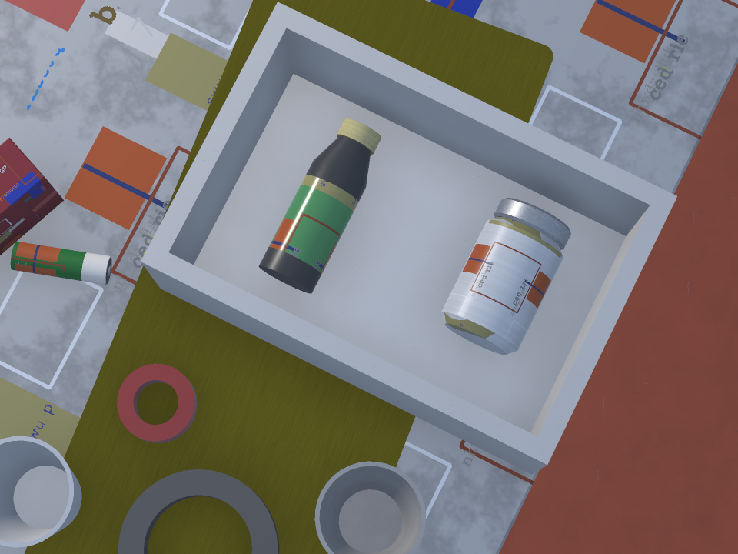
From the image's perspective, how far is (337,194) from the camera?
131.4 cm

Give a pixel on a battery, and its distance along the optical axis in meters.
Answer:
(61,262), 1.331 meters

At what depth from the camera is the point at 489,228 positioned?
4.282 feet

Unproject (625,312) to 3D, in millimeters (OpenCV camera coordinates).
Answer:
(312, 43, 2251)

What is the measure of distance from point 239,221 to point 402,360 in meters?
0.16

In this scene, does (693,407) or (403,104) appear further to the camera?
(693,407)

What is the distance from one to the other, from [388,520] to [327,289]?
172mm

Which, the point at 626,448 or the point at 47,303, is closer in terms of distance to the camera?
the point at 47,303

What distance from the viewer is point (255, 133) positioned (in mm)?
1336

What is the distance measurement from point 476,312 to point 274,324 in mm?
149

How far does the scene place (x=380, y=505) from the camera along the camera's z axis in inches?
51.96

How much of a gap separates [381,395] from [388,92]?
213mm

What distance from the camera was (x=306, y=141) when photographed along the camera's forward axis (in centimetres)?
136.2

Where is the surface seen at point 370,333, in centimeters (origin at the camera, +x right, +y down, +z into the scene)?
(0.1, 4.1, 134.0)

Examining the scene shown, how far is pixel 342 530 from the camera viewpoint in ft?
4.32

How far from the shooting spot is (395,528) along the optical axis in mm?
1317

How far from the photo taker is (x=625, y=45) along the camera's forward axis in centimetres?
137.8

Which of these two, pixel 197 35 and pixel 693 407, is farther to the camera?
pixel 693 407
